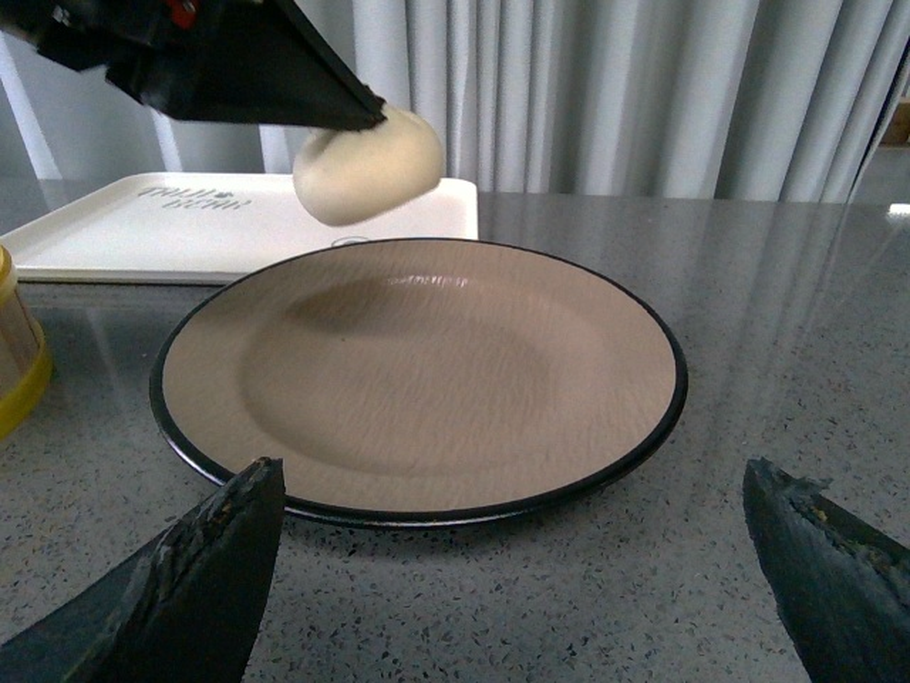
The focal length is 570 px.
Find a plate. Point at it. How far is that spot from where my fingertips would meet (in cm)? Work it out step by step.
Where the fingertips would meet: pixel (499, 475), depth ≈ 10.0 cm
Plate: pixel (428, 386), depth ≈ 26.7 cm
Forward = object depth - fingertip depth = 26.7 - 10.0 = 16.7 cm
Right of the fingertips ≈ -2.0 cm
Down from the fingertips ≈ -0.5 cm
Distance = √(forward² + right² + down²) = √(16.7² + (-2.0)² + (-0.5)²) = 16.8 cm
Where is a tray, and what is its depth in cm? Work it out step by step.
Pixel: (172, 235)
Edges: (17, 228), (478, 228)
Span in the image = 478 - 17 = 461 px
Real span ≈ 38.7 cm
Distance from the camera = focal length × real span / span in the image = 570 × 38.7 / 461 = 47.9 cm
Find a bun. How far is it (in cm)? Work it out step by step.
Pixel: (371, 167)
Edges: (296, 192), (439, 138)
Span in the image = √((439 - 296)² + (192 - 138)²) = 153 px
Real span ≈ 6.4 cm
Distance from the camera = focal length × real span / span in the image = 570 × 6.4 / 153 = 23.8 cm
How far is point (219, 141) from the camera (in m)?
0.646
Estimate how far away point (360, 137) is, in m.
0.228
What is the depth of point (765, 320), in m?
0.376
